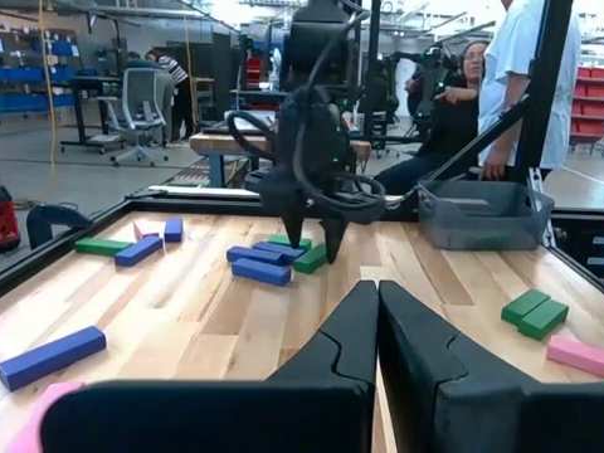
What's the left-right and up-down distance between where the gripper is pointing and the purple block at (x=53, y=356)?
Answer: 10.1 inches left, then 6.4 inches down
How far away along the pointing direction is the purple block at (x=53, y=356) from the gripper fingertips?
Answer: around 7.4 inches
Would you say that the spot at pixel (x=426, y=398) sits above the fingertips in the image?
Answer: no
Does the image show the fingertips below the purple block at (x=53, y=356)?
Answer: no
